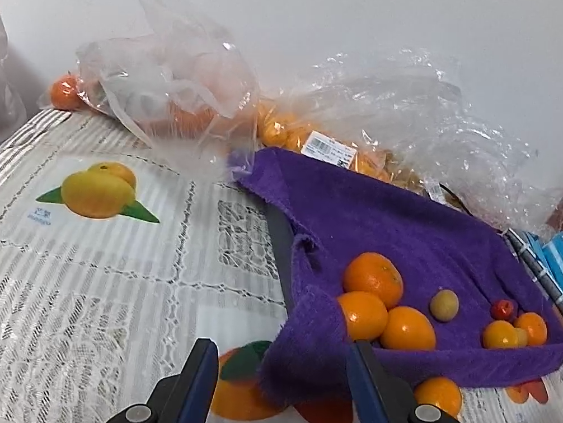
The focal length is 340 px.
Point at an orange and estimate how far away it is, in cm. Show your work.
Pixel: (370, 272)
Endpoints: (347, 266), (403, 289)
Apparent size = sqrt((403 - 347)^2 + (289 - 266)^2) = 61 px
Real size: about 4.1 cm
Distance from the camera = focal length * real size / apparent size = 340 * 4.1 / 61 = 22.9 cm
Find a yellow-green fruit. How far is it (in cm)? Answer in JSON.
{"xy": [93, 193], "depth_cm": 21.2}
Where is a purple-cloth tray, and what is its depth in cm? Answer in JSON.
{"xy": [342, 213], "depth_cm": 32.1}
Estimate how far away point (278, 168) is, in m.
0.268
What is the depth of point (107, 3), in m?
0.307
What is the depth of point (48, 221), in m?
0.179
